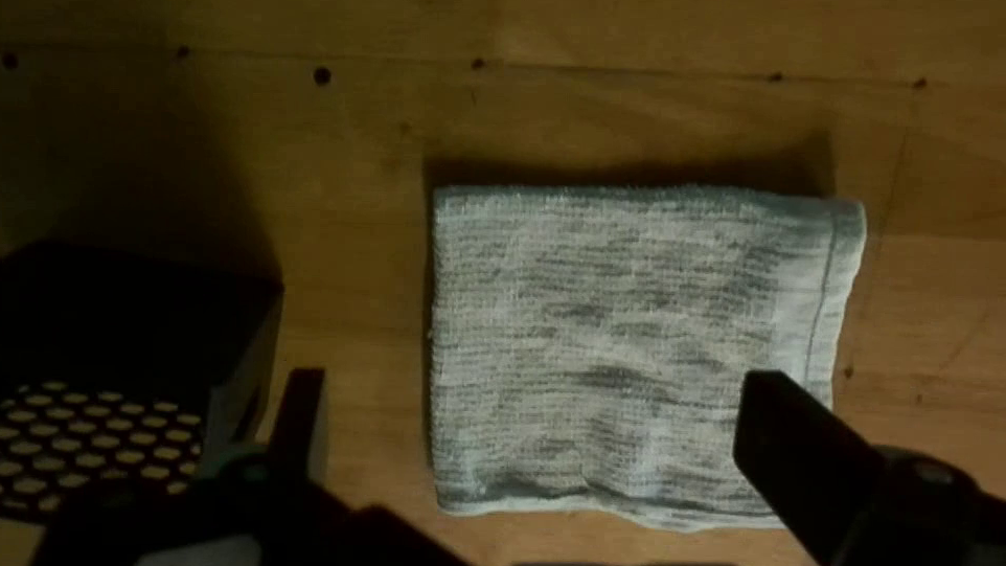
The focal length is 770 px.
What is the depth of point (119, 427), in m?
0.366
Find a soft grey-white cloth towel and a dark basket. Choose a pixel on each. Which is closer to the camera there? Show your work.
Soft grey-white cloth towel: pixel (621, 294), depth ~ 40.2 cm
Dark basket: pixel (115, 344), depth ~ 31.0 cm
Depths: 31.0 < 40.2
Closer: dark basket
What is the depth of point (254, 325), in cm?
35.5
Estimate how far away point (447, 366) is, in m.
0.416
